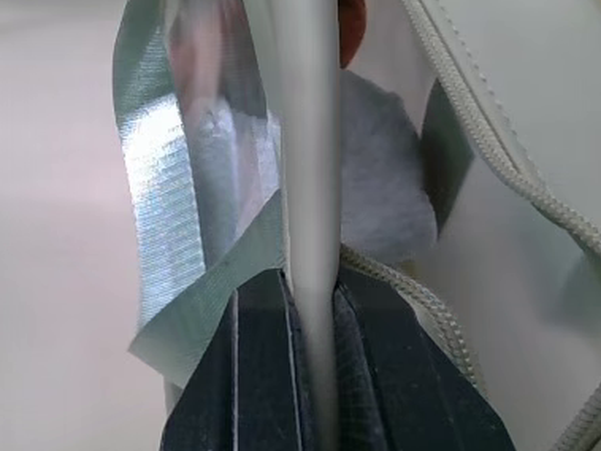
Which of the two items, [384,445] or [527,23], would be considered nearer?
[384,445]

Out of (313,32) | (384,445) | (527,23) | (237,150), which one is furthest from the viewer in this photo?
(237,150)

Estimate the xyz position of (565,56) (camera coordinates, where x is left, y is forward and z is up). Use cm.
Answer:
(-4.5, 11.2, 2.9)

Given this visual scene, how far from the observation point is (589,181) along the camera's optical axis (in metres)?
0.10

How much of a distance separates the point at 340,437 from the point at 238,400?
0.054 ft

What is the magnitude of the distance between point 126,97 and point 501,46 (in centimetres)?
13.1

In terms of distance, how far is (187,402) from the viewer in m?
0.07

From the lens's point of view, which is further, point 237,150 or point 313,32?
point 237,150

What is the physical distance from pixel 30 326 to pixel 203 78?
111 mm

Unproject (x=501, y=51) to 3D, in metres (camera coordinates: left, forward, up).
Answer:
(-0.034, 0.112, 0.029)

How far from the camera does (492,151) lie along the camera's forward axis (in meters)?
0.10

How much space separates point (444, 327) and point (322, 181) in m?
0.03

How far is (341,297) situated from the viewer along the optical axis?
3.08 inches

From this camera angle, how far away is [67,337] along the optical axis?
0.721ft

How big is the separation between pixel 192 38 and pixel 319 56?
0.365ft

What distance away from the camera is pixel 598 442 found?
0.08 m

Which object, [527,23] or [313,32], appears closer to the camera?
[313,32]

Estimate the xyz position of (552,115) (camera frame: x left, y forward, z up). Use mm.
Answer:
(-40, 106, 18)

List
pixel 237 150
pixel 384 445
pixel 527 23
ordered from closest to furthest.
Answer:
pixel 384 445 → pixel 527 23 → pixel 237 150

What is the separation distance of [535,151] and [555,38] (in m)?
0.03

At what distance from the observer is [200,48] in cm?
18.9

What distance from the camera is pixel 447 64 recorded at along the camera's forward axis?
0.362 feet

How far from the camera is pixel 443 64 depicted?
0.11 meters
